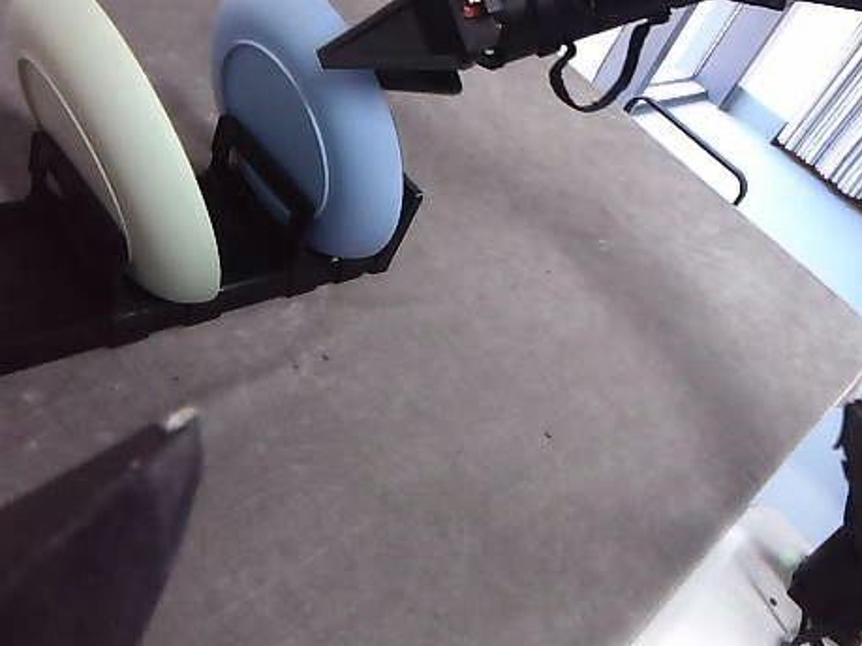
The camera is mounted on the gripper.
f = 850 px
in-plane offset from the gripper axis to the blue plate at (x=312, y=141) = Left: 12.8cm / down: 6.1cm
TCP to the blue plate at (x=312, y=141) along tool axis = 39.3cm
